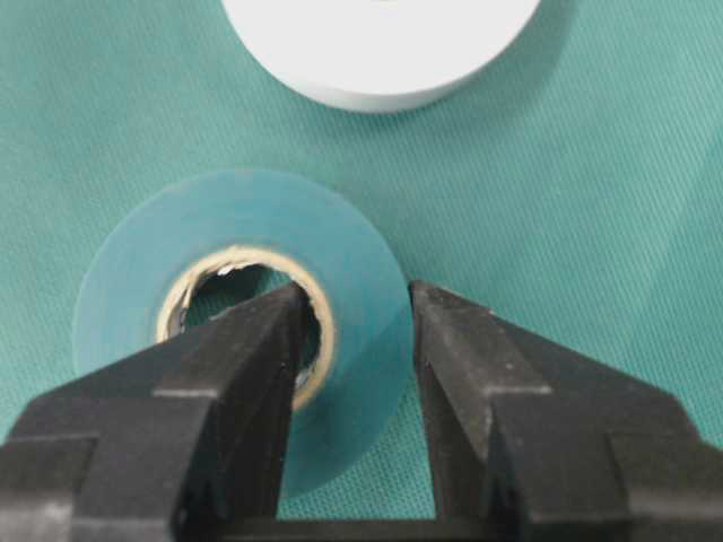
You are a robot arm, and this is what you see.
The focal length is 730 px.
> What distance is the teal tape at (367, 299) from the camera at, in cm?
14.9
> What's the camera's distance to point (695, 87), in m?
0.182
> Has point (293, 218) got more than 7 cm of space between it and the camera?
Yes
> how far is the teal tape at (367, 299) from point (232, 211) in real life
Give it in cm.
3.3
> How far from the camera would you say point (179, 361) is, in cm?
10.2
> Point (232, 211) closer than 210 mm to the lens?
Yes
